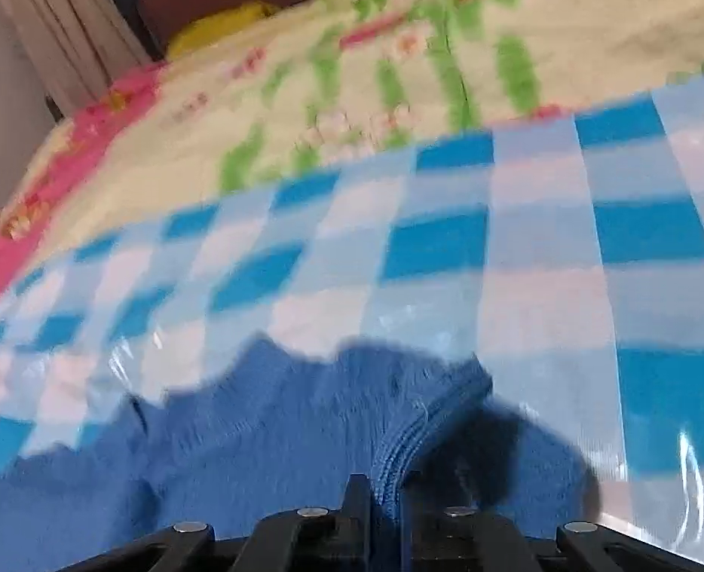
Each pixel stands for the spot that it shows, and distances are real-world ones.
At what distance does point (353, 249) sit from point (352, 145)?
151mm

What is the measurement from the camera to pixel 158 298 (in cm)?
39.4

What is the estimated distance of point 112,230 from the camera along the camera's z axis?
0.518 meters

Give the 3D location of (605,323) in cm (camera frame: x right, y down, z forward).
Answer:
(10.2, 1.4, 21.1)

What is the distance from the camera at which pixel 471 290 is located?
0.251 meters

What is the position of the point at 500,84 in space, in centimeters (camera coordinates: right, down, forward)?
(10.7, -15.2, 39.1)

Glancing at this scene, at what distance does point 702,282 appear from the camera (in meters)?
0.213

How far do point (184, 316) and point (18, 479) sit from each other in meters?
0.153

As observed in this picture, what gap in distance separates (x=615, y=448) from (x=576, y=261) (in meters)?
0.107

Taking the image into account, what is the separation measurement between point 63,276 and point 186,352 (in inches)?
9.56

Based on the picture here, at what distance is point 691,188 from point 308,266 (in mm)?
221

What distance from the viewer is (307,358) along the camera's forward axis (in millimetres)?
252

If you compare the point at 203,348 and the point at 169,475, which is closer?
the point at 169,475

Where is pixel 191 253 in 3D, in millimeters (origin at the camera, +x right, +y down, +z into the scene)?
(-124, -27, 426)

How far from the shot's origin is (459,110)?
40.5cm

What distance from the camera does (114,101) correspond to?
1.146 metres

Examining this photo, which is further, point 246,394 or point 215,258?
point 215,258

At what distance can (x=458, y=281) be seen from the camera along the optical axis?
260 mm

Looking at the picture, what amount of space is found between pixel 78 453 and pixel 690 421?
0.316 meters

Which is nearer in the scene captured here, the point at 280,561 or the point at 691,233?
the point at 280,561

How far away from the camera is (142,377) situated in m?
0.342

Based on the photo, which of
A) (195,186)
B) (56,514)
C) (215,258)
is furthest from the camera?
(195,186)

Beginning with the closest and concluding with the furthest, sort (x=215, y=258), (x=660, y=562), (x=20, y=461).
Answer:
(x=660, y=562), (x=20, y=461), (x=215, y=258)
